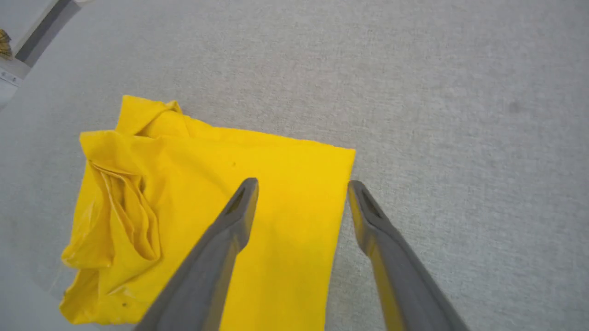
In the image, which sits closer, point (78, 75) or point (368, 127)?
point (368, 127)

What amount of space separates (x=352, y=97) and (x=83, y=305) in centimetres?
27.1

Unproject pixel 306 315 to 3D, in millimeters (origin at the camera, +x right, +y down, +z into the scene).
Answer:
(7, 99, 150)

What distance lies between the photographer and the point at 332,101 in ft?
0.64

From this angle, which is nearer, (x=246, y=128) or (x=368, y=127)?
(x=368, y=127)

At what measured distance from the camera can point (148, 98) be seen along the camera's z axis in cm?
25.3

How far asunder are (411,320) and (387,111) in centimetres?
15.8

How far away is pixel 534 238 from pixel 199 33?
1.196 feet

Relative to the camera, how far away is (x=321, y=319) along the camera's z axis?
0.486ft

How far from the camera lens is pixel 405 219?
6.10 inches

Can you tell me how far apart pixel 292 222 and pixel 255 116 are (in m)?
0.10

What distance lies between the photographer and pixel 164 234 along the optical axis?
16.9cm

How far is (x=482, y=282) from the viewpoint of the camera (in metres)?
0.14

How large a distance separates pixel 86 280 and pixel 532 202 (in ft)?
1.05

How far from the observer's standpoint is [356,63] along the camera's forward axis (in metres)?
0.20

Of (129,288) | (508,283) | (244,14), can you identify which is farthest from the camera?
(244,14)

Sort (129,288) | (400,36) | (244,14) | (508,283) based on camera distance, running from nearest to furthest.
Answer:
(508,283) < (129,288) < (400,36) < (244,14)

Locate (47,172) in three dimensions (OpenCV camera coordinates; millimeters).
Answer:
(-311, 8, 272)

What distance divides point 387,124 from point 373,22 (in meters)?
0.12

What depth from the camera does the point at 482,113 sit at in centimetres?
16.5

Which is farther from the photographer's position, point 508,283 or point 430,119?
point 430,119

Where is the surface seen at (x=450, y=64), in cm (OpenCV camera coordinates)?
(12.8, -8.4, 18.5)

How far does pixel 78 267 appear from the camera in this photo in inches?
6.25
